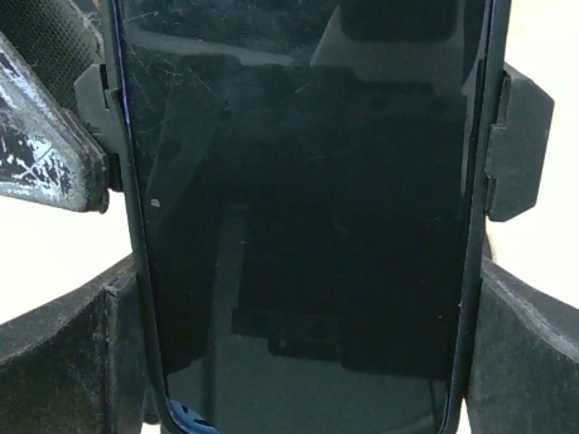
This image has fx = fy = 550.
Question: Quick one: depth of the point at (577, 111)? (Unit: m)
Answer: 0.366

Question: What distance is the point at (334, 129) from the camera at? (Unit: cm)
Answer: 10.2

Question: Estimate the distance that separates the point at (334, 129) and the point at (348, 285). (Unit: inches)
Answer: 1.3

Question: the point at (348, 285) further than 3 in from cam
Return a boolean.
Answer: true

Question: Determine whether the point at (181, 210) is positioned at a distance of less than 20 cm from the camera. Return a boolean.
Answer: true

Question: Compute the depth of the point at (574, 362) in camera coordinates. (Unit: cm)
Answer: 7.4

